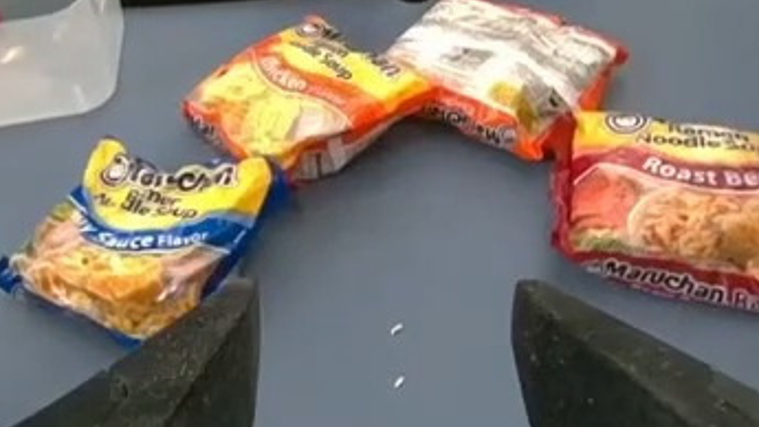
Query: Lateral shift needed to align the end effector with the blue-yellow packet seen at (141, 232)? In inches, please. No need to be exact.
Result: left 4
Query: How far does the camera sit from the blue-yellow packet seen at (141, 232)? In inches, please. No need to be exact. Number only.
Result: 14
